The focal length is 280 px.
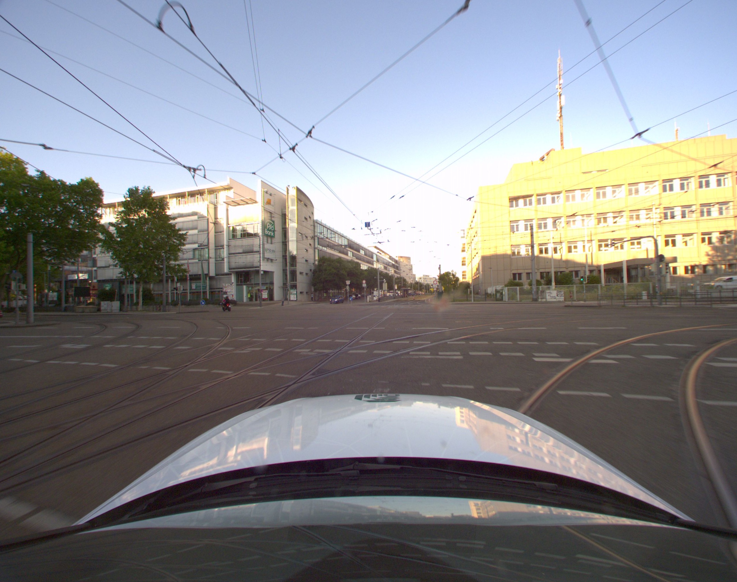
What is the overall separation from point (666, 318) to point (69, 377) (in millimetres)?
22686

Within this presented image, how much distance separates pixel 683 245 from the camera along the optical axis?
45.6 m

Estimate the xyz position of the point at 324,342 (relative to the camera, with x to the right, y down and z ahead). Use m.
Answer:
(-1.64, 1.76, 9.17)

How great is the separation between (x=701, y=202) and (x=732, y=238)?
722 centimetres

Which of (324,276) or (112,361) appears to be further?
(324,276)

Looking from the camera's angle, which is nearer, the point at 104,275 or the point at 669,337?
the point at 669,337

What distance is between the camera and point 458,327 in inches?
484

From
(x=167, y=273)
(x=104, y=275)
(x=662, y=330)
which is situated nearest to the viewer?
(x=662, y=330)

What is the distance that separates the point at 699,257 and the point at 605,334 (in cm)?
5792

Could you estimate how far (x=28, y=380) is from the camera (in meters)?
5.50

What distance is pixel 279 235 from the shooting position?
61.9m

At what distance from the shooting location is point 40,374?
6.02 metres

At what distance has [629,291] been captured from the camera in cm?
3482

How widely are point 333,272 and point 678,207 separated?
62.4 m

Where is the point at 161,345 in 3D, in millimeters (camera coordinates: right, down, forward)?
(-7168, 1878, 9314)

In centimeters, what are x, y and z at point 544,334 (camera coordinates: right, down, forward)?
(592, 155, 955)

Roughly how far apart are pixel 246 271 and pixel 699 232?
82.0m

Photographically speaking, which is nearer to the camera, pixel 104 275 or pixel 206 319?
pixel 206 319

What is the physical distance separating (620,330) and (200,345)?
1480cm

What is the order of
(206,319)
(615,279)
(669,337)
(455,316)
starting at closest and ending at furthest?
(669,337), (455,316), (206,319), (615,279)

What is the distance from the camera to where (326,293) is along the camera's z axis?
67.6 metres

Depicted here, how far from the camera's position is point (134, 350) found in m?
8.62

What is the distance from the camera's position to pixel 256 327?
1423 cm
